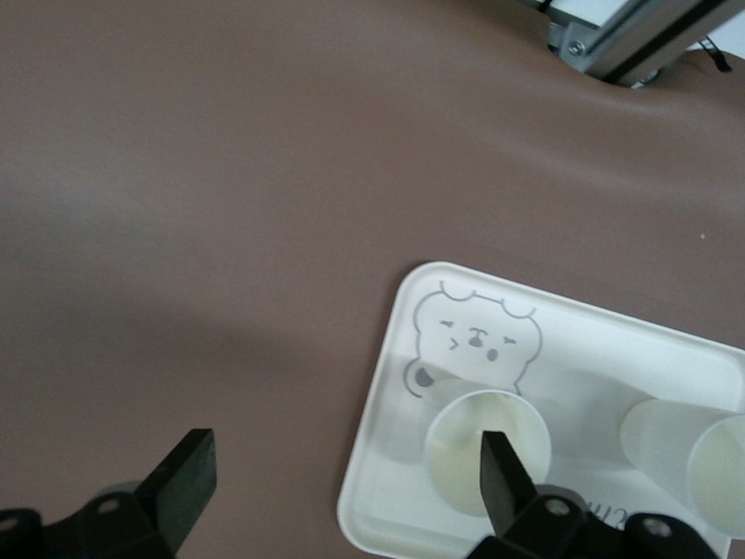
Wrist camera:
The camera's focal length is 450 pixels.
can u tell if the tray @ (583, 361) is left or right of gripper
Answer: Right.
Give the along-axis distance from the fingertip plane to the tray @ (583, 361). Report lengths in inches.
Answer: 7.4 inches.
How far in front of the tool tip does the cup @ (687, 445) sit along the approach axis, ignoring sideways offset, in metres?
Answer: 0.115 metres.
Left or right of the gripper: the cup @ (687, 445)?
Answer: Right.
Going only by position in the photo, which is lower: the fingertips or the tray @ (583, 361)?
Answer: The fingertips.
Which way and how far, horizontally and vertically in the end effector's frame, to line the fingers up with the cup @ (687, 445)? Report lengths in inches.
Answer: 8.1 inches to the right, 2.0 inches down.
